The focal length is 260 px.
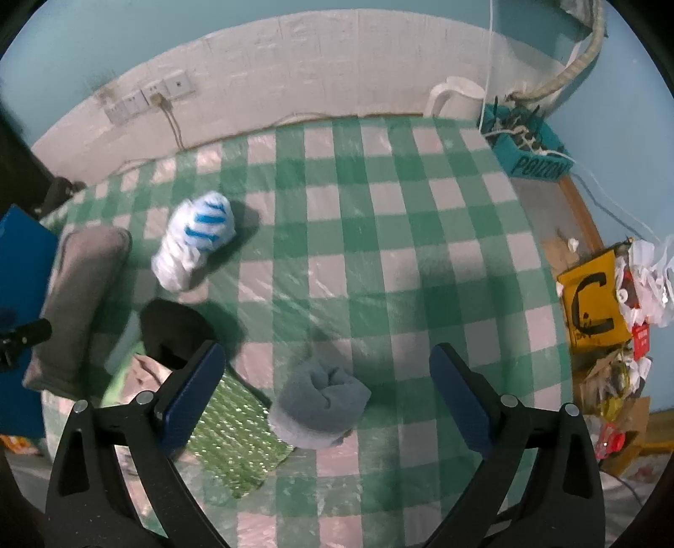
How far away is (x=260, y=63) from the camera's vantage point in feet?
1.748

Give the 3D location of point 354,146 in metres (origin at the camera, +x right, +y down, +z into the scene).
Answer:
(0.030, -0.130, 0.245)

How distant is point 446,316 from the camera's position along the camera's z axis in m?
0.188

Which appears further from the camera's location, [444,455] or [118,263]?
[118,263]

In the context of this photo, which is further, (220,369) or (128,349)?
(128,349)

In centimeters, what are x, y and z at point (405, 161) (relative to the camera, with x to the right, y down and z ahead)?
(8.1, -11.4, 24.0)

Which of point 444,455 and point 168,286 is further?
point 168,286

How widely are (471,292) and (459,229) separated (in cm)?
5.8

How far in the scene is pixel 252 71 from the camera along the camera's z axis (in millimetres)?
551

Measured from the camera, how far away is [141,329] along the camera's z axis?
154 mm

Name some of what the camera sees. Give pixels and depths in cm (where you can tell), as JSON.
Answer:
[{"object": "white kettle", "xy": [457, 97], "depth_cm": 50.9}, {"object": "yellow bag", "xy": [598, 307]}, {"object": "rolled grey-blue sock", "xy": [320, 404], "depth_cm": 12.7}, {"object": "black roll", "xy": [177, 329], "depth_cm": 15.2}]

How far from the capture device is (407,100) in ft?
2.269

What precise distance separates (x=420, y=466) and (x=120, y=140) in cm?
112.7

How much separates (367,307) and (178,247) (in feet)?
0.522

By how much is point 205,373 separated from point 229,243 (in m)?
0.158

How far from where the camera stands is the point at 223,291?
21.1 cm

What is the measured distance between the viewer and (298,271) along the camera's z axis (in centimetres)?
21.4

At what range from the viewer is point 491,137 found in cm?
66.1
